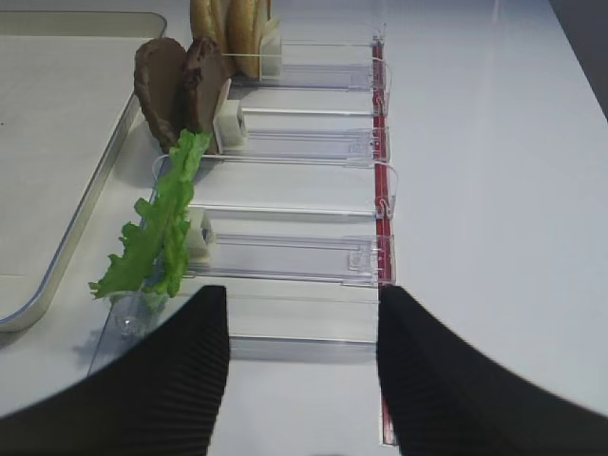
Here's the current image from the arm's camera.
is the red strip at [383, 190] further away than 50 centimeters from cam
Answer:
No.
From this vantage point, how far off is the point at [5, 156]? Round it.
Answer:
39 centimeters.
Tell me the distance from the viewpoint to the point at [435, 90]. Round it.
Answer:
44 centimeters.
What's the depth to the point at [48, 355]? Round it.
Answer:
29 centimeters.
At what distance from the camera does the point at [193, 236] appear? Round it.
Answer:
30 centimeters.
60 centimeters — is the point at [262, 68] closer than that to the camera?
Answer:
Yes.
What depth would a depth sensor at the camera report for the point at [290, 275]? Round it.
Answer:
32 centimeters.
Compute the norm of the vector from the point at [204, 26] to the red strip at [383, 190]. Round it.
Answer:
20 centimeters.
